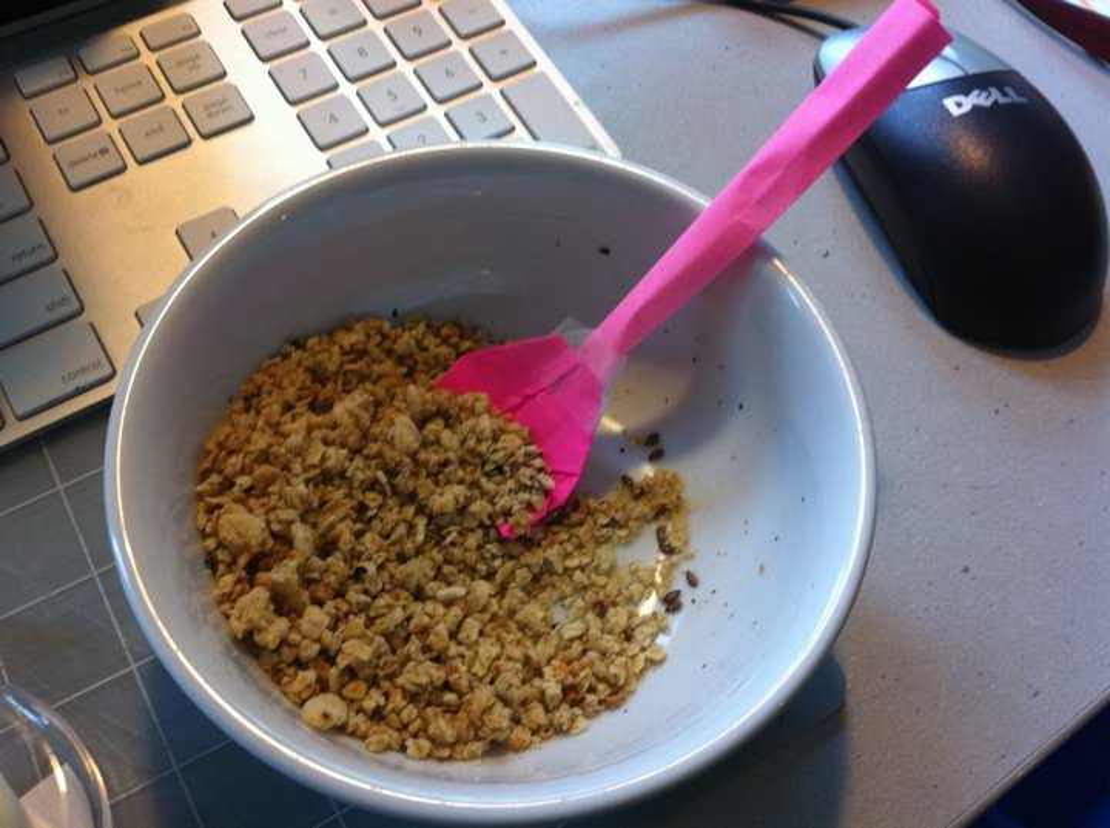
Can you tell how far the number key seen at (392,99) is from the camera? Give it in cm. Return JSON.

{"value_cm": 39.7}

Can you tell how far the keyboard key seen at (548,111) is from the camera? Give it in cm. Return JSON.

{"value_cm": 39.8}

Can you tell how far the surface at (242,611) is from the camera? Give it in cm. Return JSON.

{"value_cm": 30.9}

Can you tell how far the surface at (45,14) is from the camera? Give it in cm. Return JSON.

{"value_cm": 40.2}

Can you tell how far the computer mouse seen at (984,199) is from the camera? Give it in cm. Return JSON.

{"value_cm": 36.4}

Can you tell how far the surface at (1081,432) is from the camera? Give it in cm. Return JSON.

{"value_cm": 36.8}

